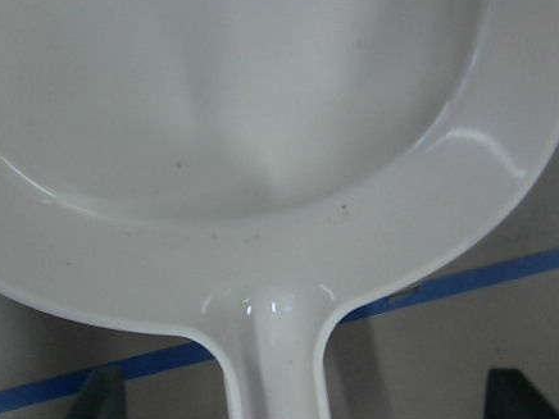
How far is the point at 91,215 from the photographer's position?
0.715ft

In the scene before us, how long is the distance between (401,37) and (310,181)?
63mm

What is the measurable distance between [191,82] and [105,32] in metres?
0.034

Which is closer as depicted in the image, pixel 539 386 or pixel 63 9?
pixel 63 9

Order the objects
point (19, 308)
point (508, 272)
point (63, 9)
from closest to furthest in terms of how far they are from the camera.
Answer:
point (63, 9), point (19, 308), point (508, 272)

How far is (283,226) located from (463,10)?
105mm

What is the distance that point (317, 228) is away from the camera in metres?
0.224

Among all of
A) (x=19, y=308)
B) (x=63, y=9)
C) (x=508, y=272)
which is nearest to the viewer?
(x=63, y=9)

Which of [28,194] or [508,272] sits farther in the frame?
[508,272]

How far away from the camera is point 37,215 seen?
206 mm

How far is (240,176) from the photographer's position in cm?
22.6

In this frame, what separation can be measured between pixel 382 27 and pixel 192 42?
70 mm

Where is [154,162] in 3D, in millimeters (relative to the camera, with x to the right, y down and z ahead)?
(-47, -18, 220)

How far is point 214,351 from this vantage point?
0.185 m

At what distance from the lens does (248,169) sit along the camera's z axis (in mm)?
226

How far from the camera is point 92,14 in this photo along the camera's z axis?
20.5 cm

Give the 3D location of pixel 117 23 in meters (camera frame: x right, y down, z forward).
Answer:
(-0.057, -0.065, 0.208)

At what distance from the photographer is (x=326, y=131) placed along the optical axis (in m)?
0.228

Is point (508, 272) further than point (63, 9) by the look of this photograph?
Yes

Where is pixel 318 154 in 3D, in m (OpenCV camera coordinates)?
(0.015, -0.021, 0.229)

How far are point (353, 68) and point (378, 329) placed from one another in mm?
107

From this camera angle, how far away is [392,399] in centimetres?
25.7

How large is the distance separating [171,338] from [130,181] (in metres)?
0.067
